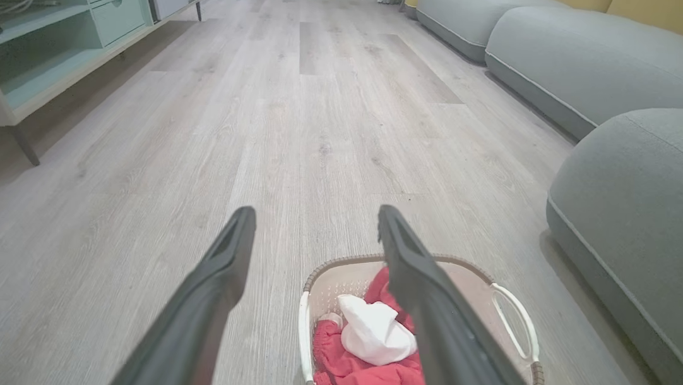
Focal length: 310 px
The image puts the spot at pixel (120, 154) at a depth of 93.1 centimetres.
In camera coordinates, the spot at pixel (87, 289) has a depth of 58.5 centimetres.
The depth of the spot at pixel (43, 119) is 105.3 centimetres.
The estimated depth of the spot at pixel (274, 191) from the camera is 85.7 centimetres.
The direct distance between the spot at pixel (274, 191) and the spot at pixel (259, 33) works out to 179.9 centimetres.
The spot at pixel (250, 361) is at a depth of 52.1 centimetres.
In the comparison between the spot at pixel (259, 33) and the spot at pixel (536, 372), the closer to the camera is the spot at pixel (536, 372).
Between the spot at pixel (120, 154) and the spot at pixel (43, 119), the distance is 46.0 centimetres.
